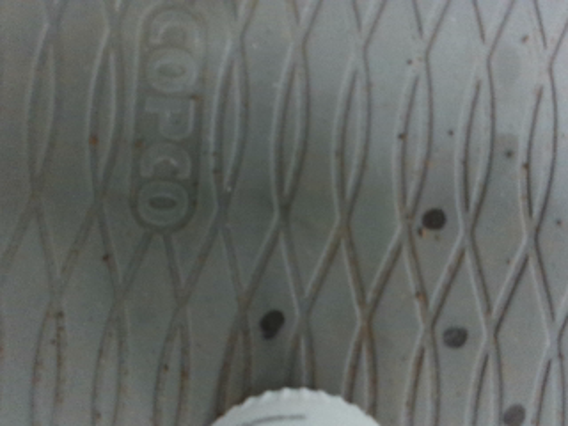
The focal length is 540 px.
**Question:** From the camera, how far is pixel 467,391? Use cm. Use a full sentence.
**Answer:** In camera coordinates, pixel 467,391 has a depth of 8.6 centimetres.

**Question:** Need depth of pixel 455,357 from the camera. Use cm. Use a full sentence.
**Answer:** Seen from the camera, pixel 455,357 lies at a depth of 8.6 centimetres.

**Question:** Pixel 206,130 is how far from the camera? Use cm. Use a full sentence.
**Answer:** The distance from the camera to pixel 206,130 is 8.7 centimetres.

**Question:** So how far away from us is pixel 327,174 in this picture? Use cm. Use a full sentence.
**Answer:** The camera sees pixel 327,174 at a depth of 8.7 centimetres.

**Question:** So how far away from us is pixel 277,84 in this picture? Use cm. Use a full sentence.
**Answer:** In this image, the depth of pixel 277,84 is roughly 8.7 centimetres.

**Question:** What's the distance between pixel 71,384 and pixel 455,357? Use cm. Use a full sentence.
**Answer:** The vector from pixel 71,384 to pixel 455,357 has a length of 6.1 centimetres.

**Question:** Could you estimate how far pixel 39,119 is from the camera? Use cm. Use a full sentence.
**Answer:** The camera's distance to pixel 39,119 comes out to 8.7 centimetres.

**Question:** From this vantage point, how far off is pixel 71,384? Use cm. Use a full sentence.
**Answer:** The camera's distance to pixel 71,384 comes out to 8.7 centimetres.

